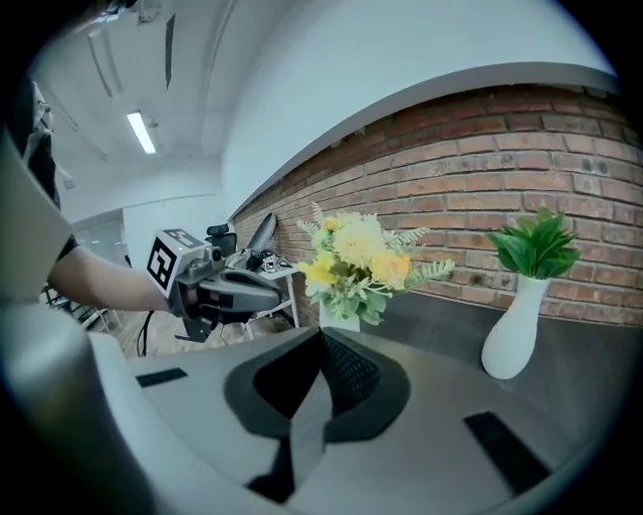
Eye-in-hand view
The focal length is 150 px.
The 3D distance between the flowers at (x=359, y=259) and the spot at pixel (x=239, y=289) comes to 0.15 m.
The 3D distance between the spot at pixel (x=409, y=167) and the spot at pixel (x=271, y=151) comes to 0.91 m.
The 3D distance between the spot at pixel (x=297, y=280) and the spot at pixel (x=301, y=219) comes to 0.50 m.
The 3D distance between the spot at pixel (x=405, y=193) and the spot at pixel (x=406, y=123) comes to 0.27 m.
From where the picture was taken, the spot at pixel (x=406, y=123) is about 0.41 m away.
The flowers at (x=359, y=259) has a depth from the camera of 0.17 m.
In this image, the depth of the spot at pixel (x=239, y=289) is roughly 0.18 m.
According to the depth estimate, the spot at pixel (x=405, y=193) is 0.49 m from the camera.
